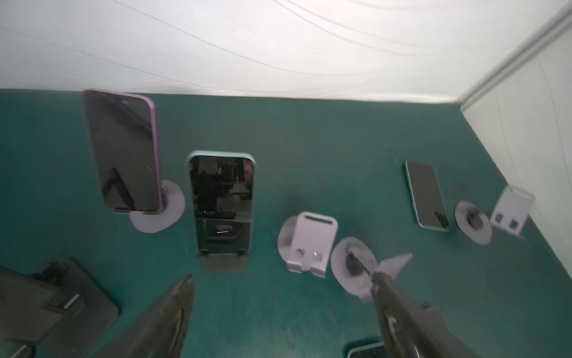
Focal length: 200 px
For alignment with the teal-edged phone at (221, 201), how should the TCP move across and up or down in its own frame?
The sideways and vertical offset from the gripper's axis to the teal-edged phone at (221, 201) is 69 millimeters left and 47 millimeters down.
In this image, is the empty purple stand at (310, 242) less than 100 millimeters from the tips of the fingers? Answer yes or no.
no
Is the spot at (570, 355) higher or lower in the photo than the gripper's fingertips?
The spot at (570, 355) is lower in the photo.
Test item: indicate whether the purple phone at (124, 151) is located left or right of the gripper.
Pretty sure it's left.
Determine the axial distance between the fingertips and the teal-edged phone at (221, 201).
It's 136 millimeters.
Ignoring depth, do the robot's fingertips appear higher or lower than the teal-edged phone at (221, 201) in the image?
The robot's fingertips are lower in the image.
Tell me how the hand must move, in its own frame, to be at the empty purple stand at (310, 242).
The gripper should go 44 millimeters right, 127 millimeters down and 156 millimeters forward.
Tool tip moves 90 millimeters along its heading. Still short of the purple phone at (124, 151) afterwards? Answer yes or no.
yes
